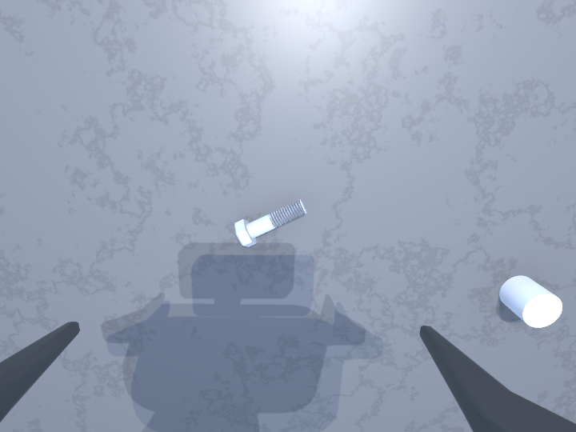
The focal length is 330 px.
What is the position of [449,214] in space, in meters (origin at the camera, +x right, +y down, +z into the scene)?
(0.104, -0.001, 0.215)

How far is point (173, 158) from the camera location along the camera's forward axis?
0.663 feet

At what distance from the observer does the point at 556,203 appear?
0.213m

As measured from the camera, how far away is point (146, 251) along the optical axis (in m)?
0.220

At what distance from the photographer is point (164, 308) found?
233 millimetres

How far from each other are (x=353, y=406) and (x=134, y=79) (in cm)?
27.5

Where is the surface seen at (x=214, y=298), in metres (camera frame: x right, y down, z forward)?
(-0.051, 0.058, 0.231)

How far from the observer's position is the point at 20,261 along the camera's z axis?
8.72 inches

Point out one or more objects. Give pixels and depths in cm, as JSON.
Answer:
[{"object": "cap", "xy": [530, 302], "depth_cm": 20.6}, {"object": "bolt", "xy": [266, 223], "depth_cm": 20.2}]

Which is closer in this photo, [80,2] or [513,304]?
[80,2]

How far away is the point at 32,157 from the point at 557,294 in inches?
14.02

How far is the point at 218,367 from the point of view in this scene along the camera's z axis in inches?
9.80

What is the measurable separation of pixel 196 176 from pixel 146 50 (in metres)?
0.074

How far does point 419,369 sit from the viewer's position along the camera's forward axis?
0.251 meters

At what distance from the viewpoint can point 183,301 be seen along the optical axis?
0.232 m

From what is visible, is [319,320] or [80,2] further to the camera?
[319,320]

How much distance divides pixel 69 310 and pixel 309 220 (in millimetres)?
180
